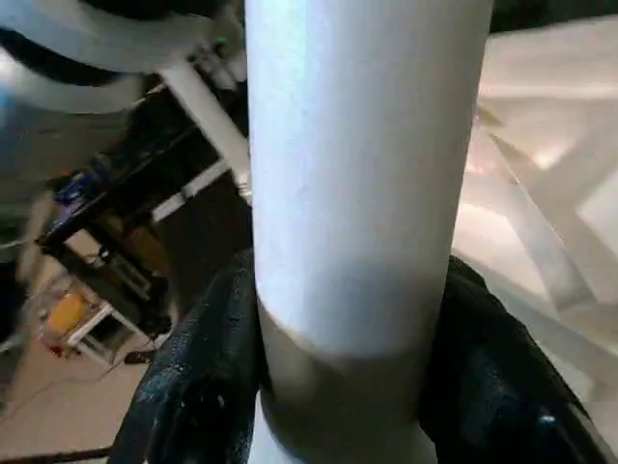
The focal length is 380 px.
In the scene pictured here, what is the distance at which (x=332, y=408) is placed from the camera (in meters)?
0.075

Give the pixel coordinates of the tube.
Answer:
(356, 164)

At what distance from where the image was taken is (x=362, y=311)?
66 millimetres

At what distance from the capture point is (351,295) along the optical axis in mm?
65
